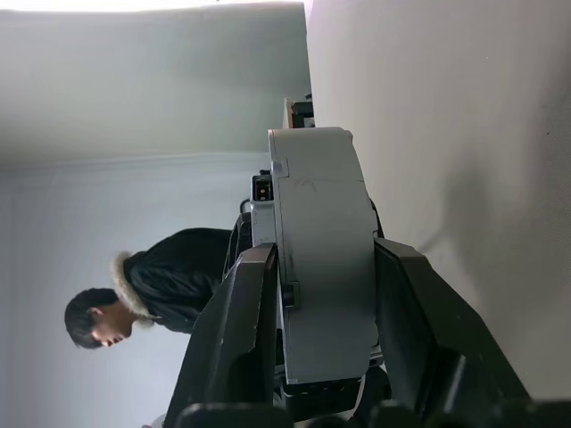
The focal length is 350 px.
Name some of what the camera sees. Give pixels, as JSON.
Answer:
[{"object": "dark fur-collared jacket", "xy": [169, 275]}]

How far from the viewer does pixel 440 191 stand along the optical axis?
22.1cm

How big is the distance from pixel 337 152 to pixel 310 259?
35mm

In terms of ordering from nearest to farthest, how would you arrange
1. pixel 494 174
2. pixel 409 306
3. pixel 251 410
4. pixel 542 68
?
1. pixel 251 410
2. pixel 409 306
3. pixel 542 68
4. pixel 494 174

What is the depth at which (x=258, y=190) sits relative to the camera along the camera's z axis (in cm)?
11.7

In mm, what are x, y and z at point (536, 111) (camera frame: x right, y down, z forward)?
(103, -40, 140)

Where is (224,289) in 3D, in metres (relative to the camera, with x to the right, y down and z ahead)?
(-0.012, 0.016, 0.073)

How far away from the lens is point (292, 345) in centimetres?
9.7

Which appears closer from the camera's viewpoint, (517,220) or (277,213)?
(277,213)

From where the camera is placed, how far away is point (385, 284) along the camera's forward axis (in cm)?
8.4

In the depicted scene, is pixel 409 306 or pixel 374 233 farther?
pixel 374 233

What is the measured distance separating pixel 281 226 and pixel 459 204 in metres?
0.151

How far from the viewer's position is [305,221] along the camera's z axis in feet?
0.300

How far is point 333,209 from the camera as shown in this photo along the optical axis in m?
0.093

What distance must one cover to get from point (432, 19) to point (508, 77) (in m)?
0.083

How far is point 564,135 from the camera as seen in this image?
0.424 ft

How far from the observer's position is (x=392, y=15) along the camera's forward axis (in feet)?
0.882
